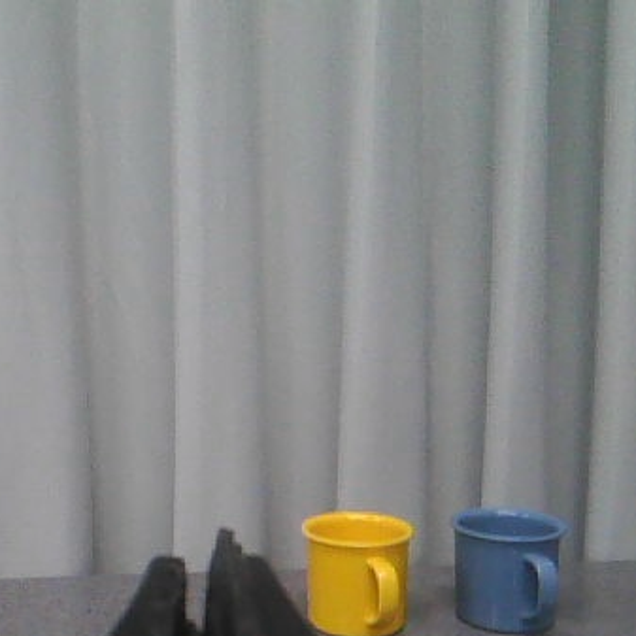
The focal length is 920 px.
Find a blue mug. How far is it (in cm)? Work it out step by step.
Location: (506, 548)
Opposite edges: (455, 566), (557, 574)
Apparent size = √((557 - 455)² + (574 - 566)²) = 102 px
True size ≈ 7.1 cm
Depth = focal length · true size / apparent size = 920 · 7.1 / 102 = 64.0 cm
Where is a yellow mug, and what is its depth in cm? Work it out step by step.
Location: (355, 548)
Opposite edges: (308, 575), (408, 575)
Apparent size = 408 - 308 = 100 px
True size ≈ 6.6 cm
Depth = focal length · true size / apparent size = 920 · 6.6 / 100 = 60.7 cm
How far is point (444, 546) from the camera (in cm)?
78.9
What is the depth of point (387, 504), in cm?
77.1
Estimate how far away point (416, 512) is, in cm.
77.5
